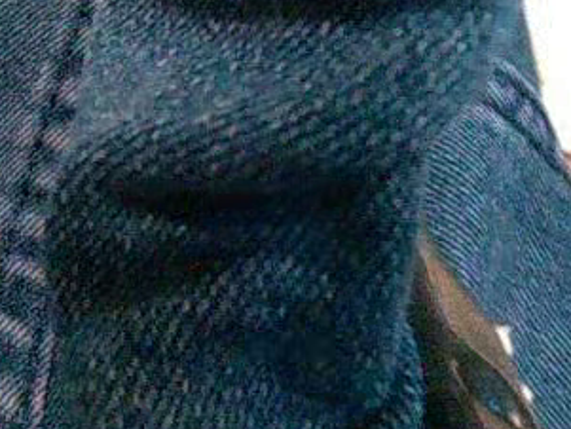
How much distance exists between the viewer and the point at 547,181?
0.113 metres

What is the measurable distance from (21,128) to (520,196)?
67 mm

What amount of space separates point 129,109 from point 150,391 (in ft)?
0.070

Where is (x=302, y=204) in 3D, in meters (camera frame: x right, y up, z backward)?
(0.001, 0.001, -0.056)

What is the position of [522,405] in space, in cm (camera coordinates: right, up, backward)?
(1.9, -1.5, -6.7)

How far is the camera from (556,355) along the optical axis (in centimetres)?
10.3

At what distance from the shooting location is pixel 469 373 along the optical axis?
0.065m

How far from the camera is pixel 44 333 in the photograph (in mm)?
76

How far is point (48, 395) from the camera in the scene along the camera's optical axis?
2.94 inches

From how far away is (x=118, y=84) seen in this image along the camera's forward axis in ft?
0.191

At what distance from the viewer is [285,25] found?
0.182 ft

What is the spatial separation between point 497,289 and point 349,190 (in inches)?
1.98

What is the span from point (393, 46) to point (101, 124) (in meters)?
0.022

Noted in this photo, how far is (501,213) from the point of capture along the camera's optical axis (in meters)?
0.104

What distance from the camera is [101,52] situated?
0.204 feet

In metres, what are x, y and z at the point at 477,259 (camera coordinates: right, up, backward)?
(0.023, -0.005, -0.098)

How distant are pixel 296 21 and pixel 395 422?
3.1 centimetres
